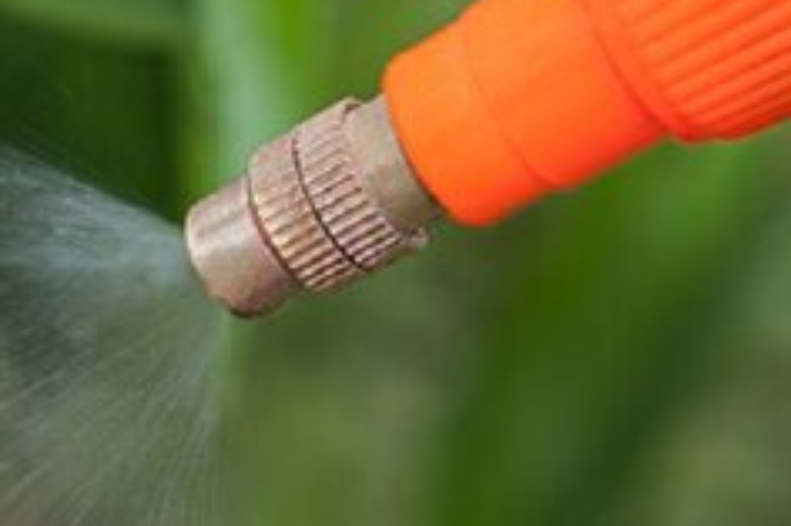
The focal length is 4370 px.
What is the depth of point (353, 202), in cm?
39.3
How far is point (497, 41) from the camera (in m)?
0.39
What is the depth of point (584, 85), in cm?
39.0
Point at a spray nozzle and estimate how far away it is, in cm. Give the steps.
Position in the image: (310, 212)
Edge pixels: (199, 276), (403, 159)
Size in pixels = √((403 − 199)² + (276 − 159)²) = 235 px
Actual size ≈ 2.1 cm
Depth = focal length × actual size ÷ size in pixels = 4370 × 2.1 ÷ 235 = 39.1 cm
